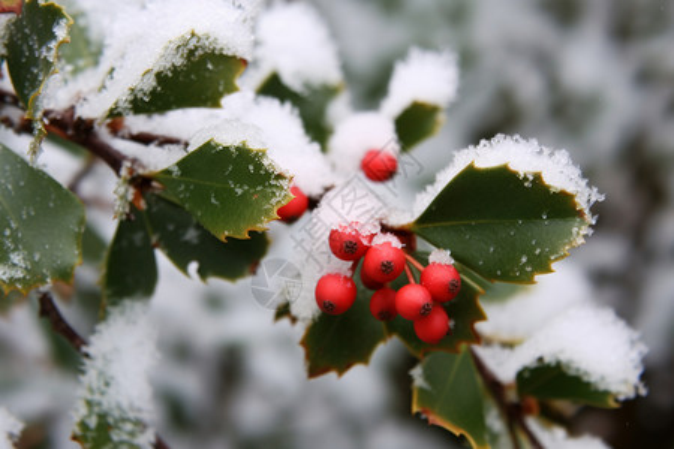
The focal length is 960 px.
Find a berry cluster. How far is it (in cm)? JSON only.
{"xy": [381, 279], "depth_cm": 21.9}
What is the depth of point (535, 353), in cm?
28.0
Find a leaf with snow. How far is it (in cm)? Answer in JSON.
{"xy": [506, 208], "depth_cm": 22.3}
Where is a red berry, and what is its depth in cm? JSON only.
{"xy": [336, 294], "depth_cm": 22.4}
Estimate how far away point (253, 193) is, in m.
0.214
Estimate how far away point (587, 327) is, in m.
0.285
